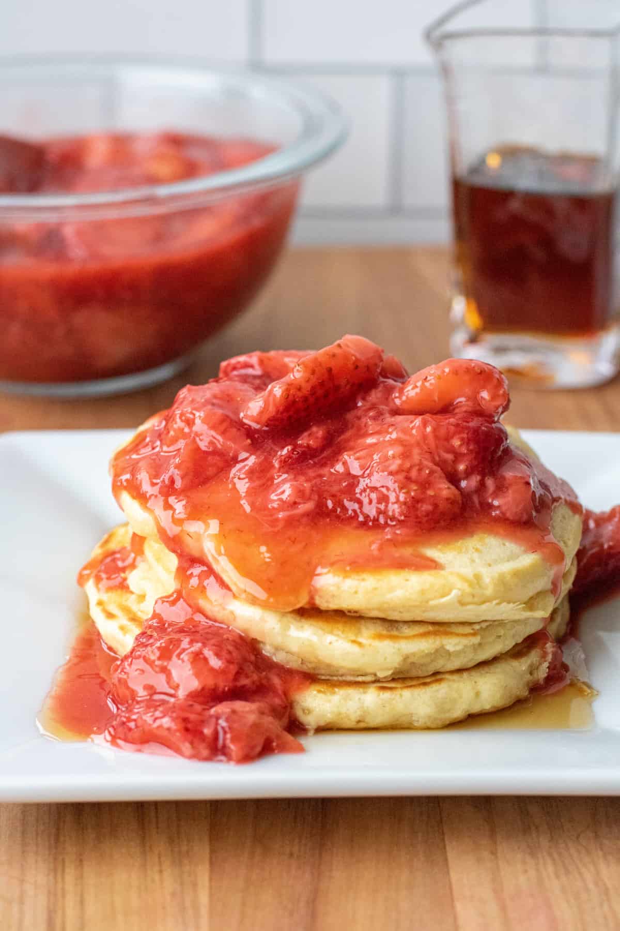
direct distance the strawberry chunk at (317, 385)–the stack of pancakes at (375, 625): 2.1 inches
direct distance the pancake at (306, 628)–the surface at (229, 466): 1.6 inches
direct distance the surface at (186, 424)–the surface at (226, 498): 0.8 inches
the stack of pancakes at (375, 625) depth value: 14.3 inches
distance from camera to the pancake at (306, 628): 14.2 inches
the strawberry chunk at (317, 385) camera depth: 14.6 inches
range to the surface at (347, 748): 13.6 inches
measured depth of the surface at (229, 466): 14.7 inches
